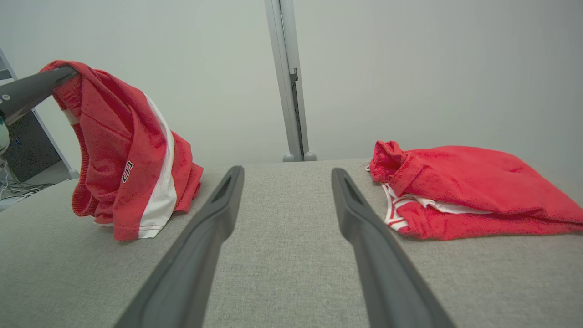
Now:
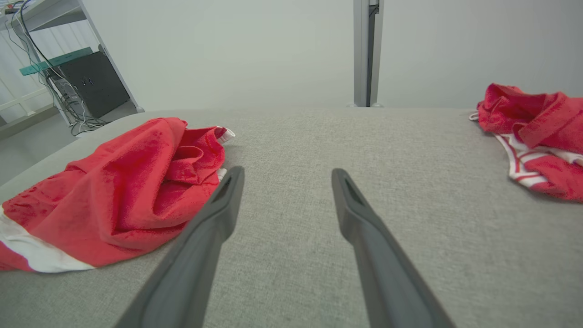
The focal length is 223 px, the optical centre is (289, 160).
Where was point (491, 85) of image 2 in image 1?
[377, 142]
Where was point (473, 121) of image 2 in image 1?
[368, 172]
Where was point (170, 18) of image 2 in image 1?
hidden
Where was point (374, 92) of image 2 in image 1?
[305, 142]
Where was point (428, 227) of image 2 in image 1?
[318, 279]
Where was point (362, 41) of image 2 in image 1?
[287, 102]
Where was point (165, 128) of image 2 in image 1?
moved
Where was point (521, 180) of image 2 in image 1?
[391, 225]
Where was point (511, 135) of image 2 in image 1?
[388, 185]
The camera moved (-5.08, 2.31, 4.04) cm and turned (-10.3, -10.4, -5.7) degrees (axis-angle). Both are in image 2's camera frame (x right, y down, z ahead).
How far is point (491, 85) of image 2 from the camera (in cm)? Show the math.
Same point in image 1: (377, 142)
Lens distortion: too large to triangulate
Estimated depth ≈ 27.2 cm
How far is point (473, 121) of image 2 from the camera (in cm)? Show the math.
Same point in image 1: (368, 172)
Lens distortion: too large to triangulate
Estimated depth ≈ 27.8 cm
